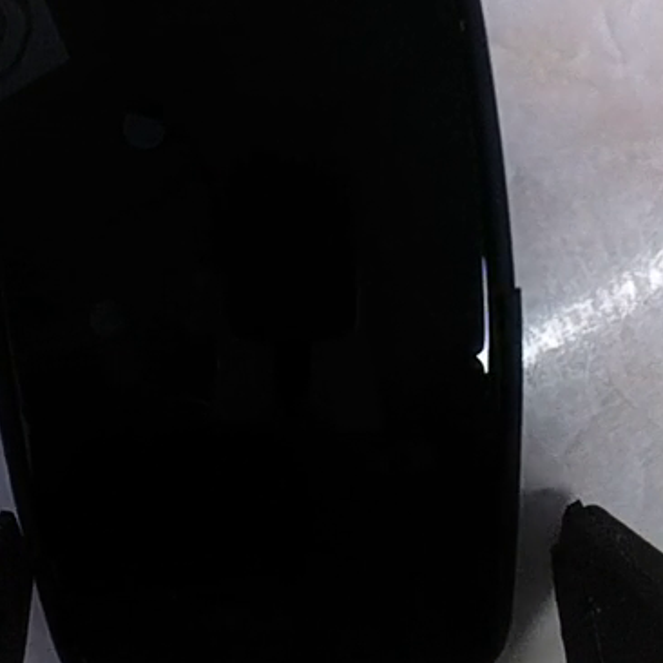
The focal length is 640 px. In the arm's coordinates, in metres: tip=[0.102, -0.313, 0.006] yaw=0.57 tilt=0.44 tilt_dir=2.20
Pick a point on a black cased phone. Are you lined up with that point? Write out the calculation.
Black cased phone: at (245, 241)
Going straight down, the gripper lands at: (289, 557)
Offset right in the picture ≈ -0.005 m
Offset up in the picture ≈ 0.050 m
Picture right, in the arm's axes = (cos(yaw), sin(yaw)) = (cos(0.57), sin(0.57)) = (0.842, 0.540)
Picture up, in the arm's axes = (-sin(yaw), cos(yaw)) = (-0.540, 0.842)
Move = offset right × picture right + offset up × picture up = -0.005 × (0.842, 0.540) + 0.050 × (-0.540, 0.842) = (-0.031, 0.039) m
Target = tip + move = (0.102, -0.313) + (-0.031, 0.039) = (0.071, -0.274) m
Length of the move = √((-0.031)² + 0.039²) = 0.050 m
Lined up (within 0.02 m)? 0.050 ≥ 0.02, so no
